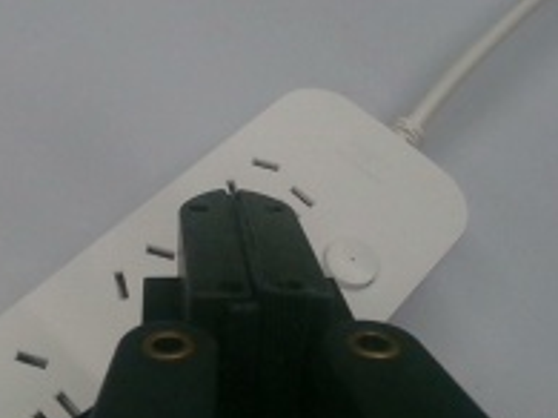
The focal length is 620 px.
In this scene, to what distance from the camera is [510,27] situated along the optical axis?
0.248 meters

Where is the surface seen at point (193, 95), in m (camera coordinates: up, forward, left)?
(0.042, 0.230, 0.032)

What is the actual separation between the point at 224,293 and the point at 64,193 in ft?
0.445

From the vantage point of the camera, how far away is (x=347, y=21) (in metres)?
0.267

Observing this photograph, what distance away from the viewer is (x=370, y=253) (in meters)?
0.173

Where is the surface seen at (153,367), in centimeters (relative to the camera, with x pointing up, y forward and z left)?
(-1.7, 6.6, 1.4)

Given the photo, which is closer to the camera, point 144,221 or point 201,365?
point 201,365

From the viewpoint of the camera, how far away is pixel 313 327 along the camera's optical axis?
0.079 m

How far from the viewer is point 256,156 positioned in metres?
0.182

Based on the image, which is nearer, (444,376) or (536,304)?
(444,376)

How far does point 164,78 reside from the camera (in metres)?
0.231

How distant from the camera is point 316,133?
0.627 feet

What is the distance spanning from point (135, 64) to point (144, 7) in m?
0.032

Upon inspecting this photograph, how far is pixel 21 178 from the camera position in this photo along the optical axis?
7.71 inches

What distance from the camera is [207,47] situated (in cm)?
24.4

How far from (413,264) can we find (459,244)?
0.171 feet

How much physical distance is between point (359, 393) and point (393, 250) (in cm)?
11.3

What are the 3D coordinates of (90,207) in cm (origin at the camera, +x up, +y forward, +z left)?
(0.0, 19.7, 6.2)

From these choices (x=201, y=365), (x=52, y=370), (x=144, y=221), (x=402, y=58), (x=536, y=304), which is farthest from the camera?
(x=402, y=58)

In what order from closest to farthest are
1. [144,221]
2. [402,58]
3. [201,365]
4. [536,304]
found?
[201,365], [144,221], [536,304], [402,58]

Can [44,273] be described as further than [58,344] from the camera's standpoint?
Yes

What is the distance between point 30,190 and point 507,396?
0.160 metres

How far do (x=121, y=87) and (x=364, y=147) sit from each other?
9.3 centimetres
